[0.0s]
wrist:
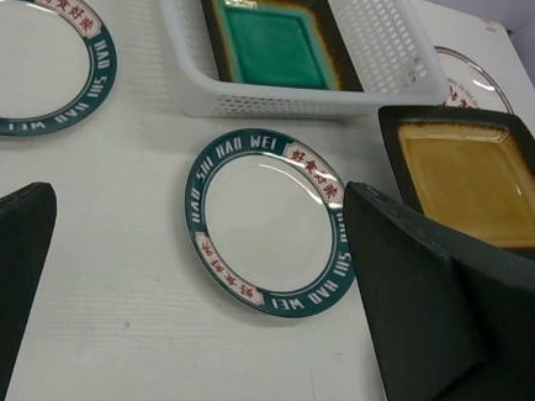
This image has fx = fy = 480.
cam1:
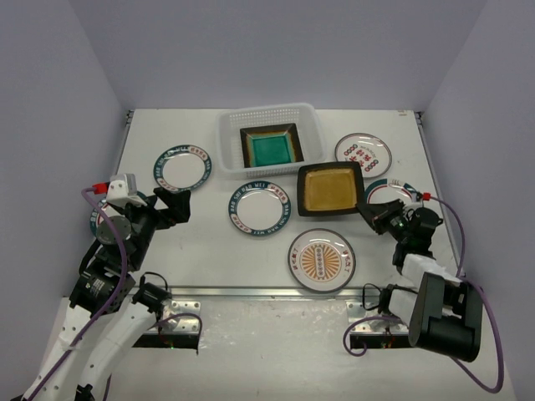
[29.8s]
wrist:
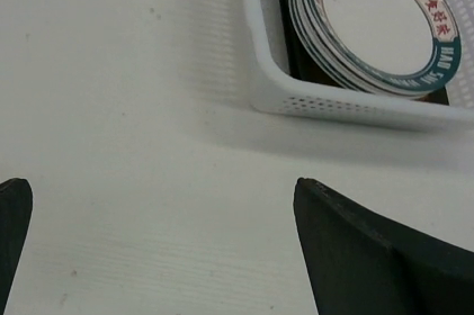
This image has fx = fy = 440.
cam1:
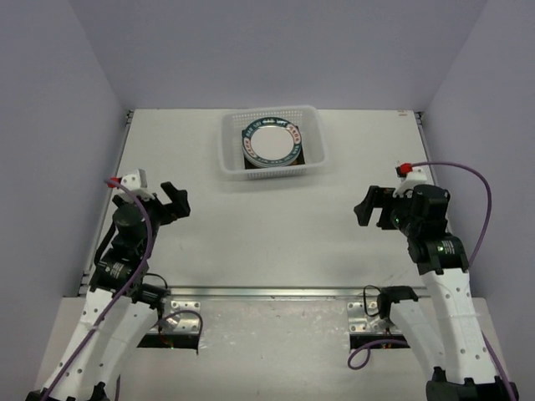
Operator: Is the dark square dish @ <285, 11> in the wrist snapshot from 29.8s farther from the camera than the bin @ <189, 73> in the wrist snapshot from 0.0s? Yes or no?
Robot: Yes
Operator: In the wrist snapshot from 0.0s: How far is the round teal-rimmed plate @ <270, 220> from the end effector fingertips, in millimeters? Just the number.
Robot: 356
